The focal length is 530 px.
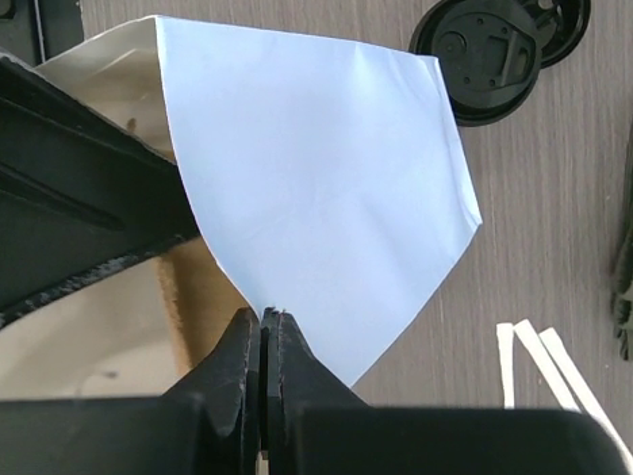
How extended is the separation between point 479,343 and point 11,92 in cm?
44.5

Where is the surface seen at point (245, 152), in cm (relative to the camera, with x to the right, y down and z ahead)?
(-2.1, -2.5, 15.7)

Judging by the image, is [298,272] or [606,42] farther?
[606,42]

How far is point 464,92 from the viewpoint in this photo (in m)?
0.357

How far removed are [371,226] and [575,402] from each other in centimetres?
39.9

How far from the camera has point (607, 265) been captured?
0.491 meters

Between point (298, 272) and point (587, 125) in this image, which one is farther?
point (587, 125)

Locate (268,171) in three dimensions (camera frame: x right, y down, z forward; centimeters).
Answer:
(-1.5, -2.0, 16.3)

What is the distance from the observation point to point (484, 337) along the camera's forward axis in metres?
0.485

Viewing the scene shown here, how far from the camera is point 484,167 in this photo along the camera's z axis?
47.0 cm

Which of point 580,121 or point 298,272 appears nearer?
point 298,272

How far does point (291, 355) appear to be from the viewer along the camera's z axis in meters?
0.104

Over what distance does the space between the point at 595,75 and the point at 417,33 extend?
203 millimetres

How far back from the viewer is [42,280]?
0.125m

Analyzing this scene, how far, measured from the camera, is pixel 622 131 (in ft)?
1.574

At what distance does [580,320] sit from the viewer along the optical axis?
49.3cm

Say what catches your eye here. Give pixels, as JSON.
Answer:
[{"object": "blue paper bag", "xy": [317, 163]}]

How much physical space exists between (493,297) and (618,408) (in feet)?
0.543
